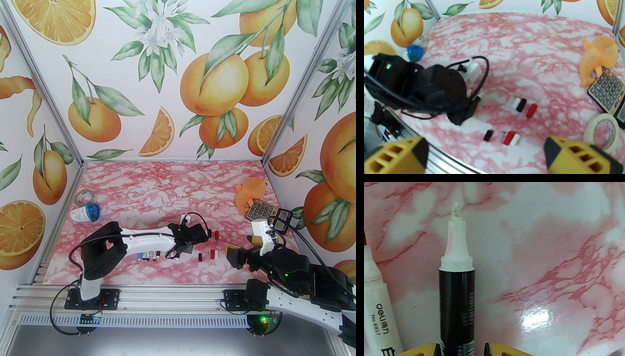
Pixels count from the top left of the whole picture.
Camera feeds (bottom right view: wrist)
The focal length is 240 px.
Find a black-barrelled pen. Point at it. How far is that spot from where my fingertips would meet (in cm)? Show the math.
Where the fingertips would meet: at (449, 343), depth ~ 9.2 cm
Black-barrelled pen: at (457, 306), depth ~ 8.6 cm
Ahead = object depth - fingertip depth = 8.6 - 9.2 = -0.6 cm
Right of the fingertips ~ 0.3 cm
Down from the fingertips ~ -1.9 cm
Distance = sqrt(ahead**2 + right**2 + down**2) = sqrt((-0.6)**2 + 0.3**2 + (-1.9)**2) = 2.0 cm
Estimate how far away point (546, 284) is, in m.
0.104
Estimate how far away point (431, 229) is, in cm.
10.4
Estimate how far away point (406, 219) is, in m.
0.104
